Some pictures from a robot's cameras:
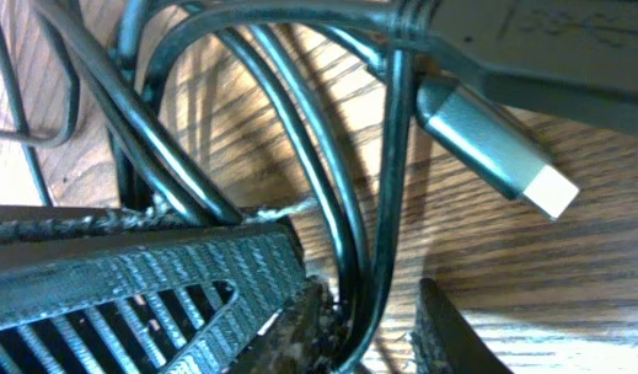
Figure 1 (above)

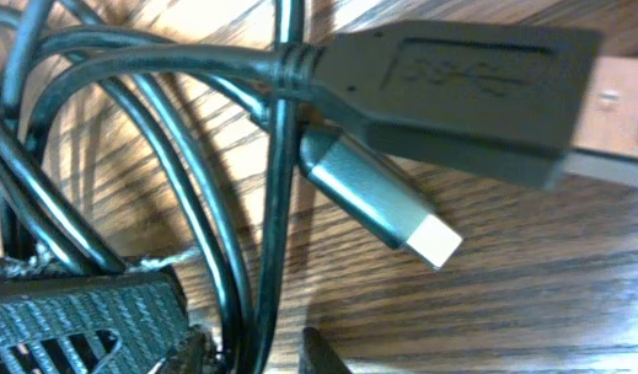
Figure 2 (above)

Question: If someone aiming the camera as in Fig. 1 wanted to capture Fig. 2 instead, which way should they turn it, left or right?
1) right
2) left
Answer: 1

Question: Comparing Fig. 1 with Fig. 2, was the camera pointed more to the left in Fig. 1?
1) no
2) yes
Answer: 2

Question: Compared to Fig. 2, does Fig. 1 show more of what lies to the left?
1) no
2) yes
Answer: 2

